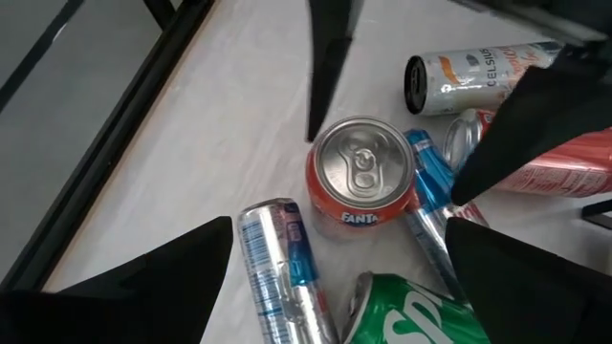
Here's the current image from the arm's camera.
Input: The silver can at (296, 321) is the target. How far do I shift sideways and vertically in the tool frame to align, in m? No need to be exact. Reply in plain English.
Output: In the end effector's frame, pointing the fingers straight at the silver can at (296, 321) calls for a shift of 0.02 m left and 0.10 m down.
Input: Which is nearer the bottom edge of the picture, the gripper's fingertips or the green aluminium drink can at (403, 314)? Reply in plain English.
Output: The green aluminium drink can at (403, 314) is closer to the bottom edge than the gripper's fingertips.
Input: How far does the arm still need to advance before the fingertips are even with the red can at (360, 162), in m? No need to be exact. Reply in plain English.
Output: Approx. 0.06 m.
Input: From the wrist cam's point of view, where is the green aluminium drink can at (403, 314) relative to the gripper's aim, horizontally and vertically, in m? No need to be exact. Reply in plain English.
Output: 0.05 m right and 0.10 m down to line up with the green aluminium drink can at (403, 314).
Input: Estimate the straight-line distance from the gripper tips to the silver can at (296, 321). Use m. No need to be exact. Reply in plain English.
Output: 0.12 m from the fingertips.
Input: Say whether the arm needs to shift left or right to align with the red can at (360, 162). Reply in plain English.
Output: Pretty sure it's right.
